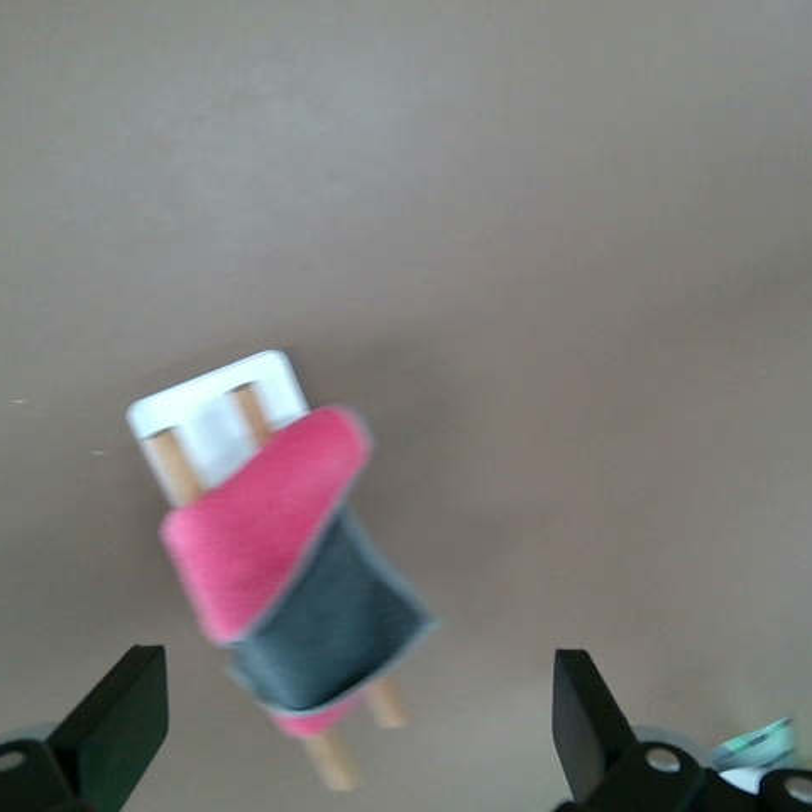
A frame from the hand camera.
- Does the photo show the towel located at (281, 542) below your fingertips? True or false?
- false
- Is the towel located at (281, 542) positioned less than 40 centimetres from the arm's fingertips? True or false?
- true
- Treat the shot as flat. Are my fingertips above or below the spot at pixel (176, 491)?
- below
